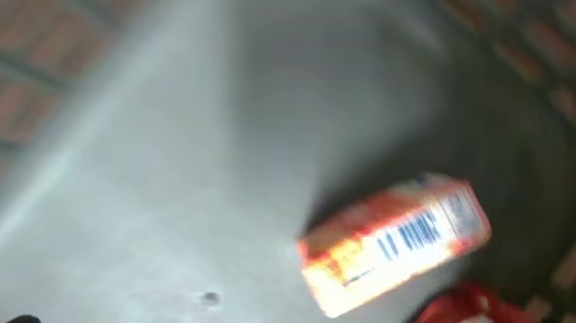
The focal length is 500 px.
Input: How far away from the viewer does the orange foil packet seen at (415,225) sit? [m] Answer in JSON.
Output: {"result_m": 0.198}
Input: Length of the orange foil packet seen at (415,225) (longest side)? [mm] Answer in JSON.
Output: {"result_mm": 77}
